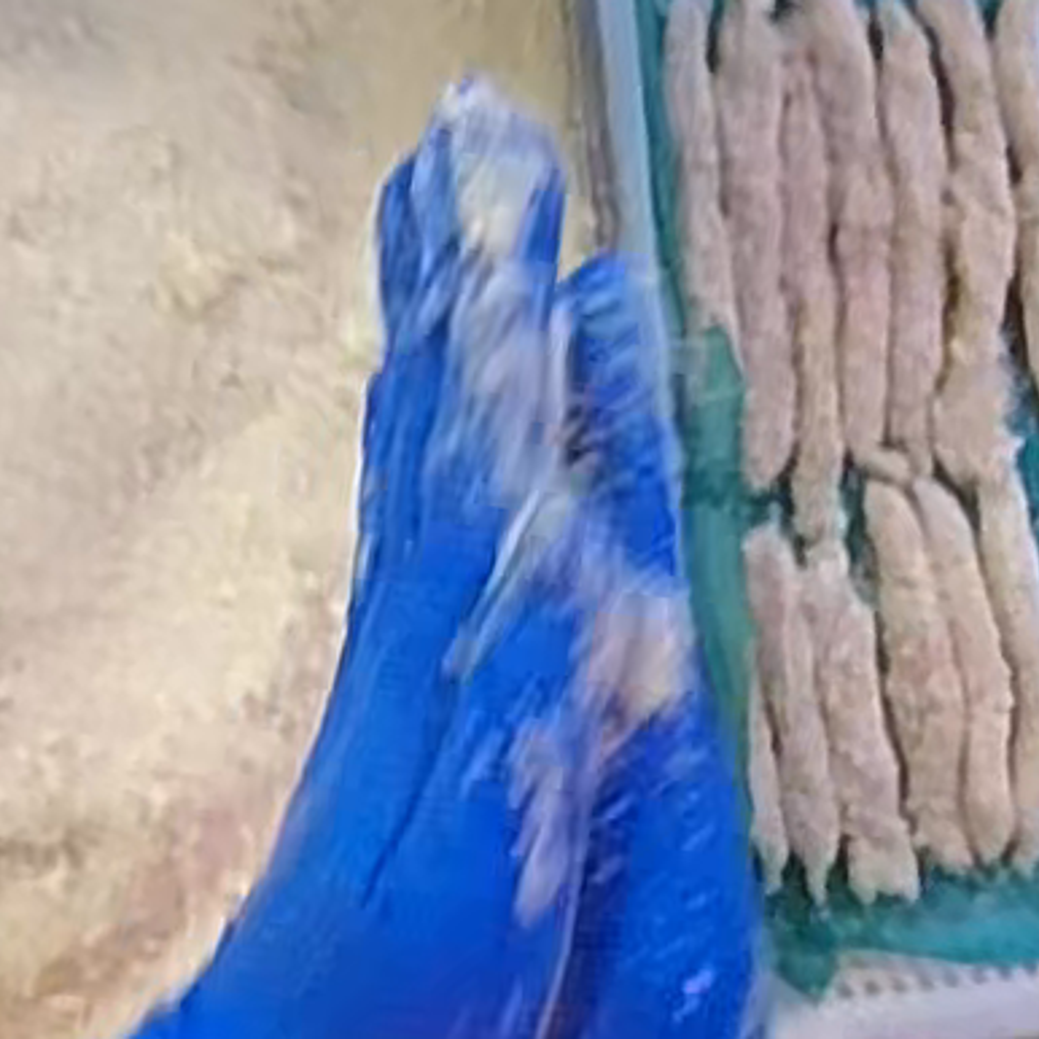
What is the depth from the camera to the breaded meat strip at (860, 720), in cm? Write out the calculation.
Opposite edges: (826, 538), (888, 896)
Real size across the line of sight ≈ 11.4 cm
Size in the image = √((888 − 826)² + (896 − 538)²) = 363 px
Focal length ≈ 1710 px
Distance from the camera = focal length × real size ÷ size in the image = 1710 × 11.4 ÷ 363 = 53.7 cm
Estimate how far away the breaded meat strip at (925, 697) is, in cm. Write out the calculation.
Opposite edges: (886, 483), (955, 870)
Real size across the line of sight ≈ 12.4 cm
Size in the image = √((955 − 886)² + (870 − 483)²) = 393 px
Distance from the camera = focal length × real size ÷ size in the image = 1710 × 12.4 ÷ 393 = 54.0 cm
